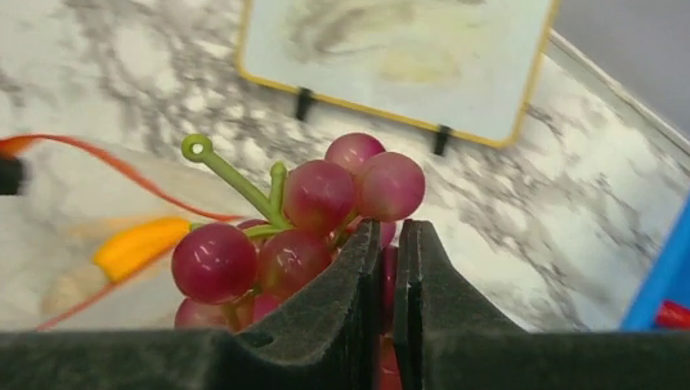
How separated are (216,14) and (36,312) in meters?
0.356

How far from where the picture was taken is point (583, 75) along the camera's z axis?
2.015 feet

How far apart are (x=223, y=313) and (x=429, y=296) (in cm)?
7.1

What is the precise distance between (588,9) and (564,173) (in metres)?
0.191

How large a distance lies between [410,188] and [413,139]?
44.2 cm

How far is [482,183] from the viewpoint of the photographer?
0.558 metres

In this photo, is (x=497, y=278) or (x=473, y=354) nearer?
(x=473, y=354)

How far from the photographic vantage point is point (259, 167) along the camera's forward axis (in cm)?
57.3

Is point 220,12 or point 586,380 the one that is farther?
point 220,12

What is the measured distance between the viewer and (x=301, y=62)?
569mm

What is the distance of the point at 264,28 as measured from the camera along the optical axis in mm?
569

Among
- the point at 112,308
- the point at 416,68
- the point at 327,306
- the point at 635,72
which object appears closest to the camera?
the point at 327,306

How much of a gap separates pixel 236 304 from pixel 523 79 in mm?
447

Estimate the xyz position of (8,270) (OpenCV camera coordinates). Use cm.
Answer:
(-29.2, 6.5, 53.7)

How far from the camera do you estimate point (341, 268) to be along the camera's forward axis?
0.106m

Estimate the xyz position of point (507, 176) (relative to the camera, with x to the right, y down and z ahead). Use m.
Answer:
(0.169, -0.018, 0.560)

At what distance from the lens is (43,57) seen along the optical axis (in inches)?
25.04

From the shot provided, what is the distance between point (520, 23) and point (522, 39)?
1.5 cm

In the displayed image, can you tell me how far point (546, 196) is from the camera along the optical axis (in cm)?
55.1

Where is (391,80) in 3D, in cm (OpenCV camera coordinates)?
(4.8, -11.5, 55.2)

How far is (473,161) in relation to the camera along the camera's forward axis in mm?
569

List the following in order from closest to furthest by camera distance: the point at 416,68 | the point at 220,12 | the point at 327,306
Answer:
the point at 327,306 → the point at 416,68 → the point at 220,12
